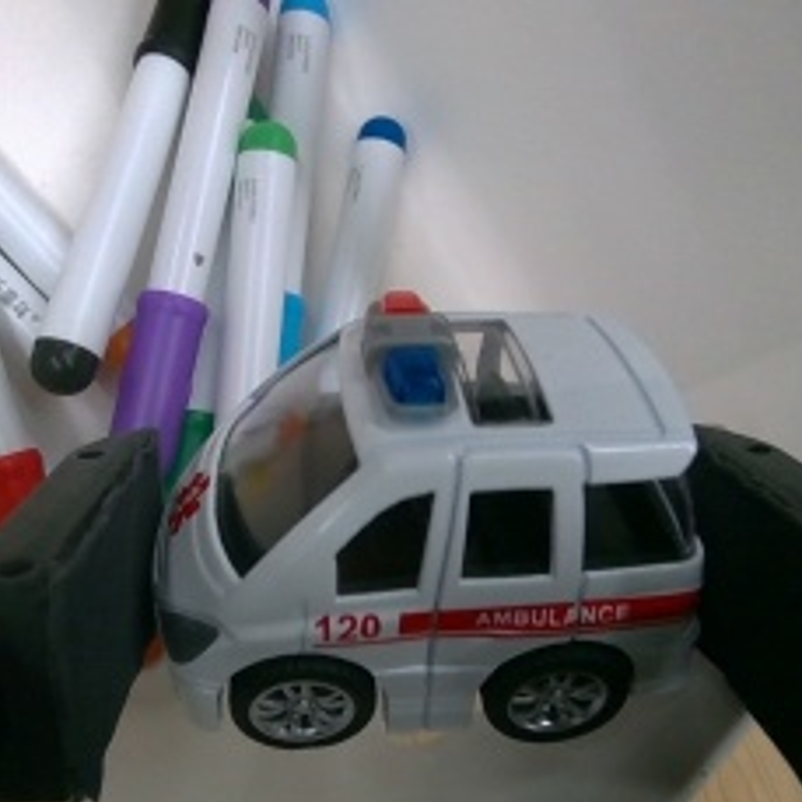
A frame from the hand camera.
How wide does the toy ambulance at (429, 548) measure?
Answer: 6.0 centimeters
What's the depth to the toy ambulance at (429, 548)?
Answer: 7.9 centimeters
